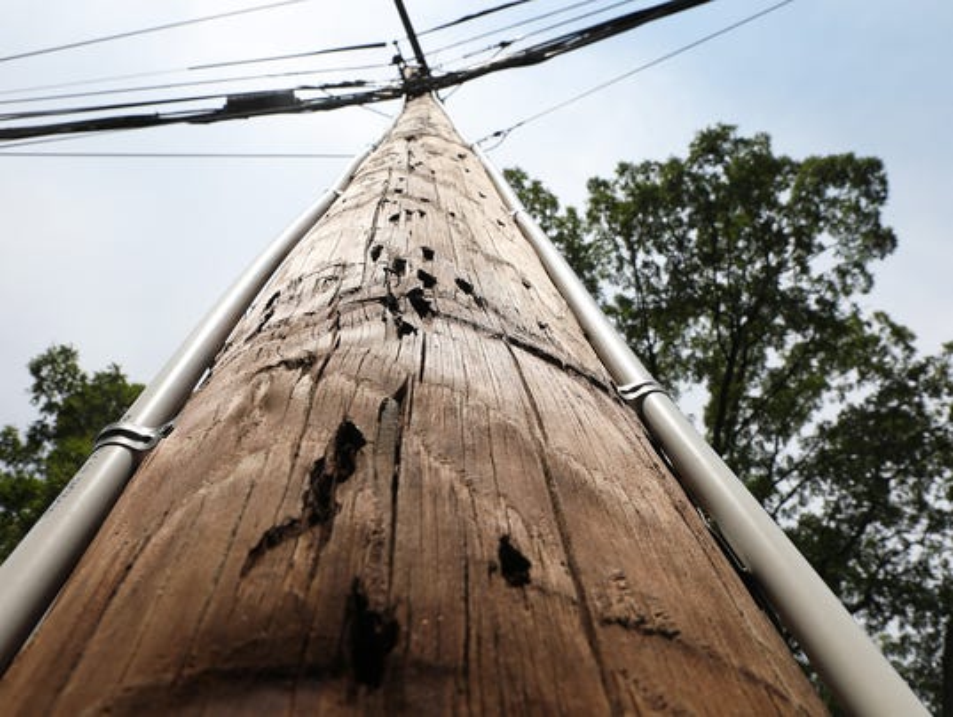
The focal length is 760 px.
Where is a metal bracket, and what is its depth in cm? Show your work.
Pixel: (132, 435)
Edges: (96, 439), (171, 432)
Size in the image = sqrt((171 - 96)^2 + (439 - 432)^2) = 75 px
True size: about 5.0 cm
Distance = focal length * true size / size in the image = 760 * 5.0 / 75 = 50.7 cm
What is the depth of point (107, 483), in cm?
46.6
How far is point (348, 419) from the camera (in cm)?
44.0
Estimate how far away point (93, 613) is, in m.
0.350
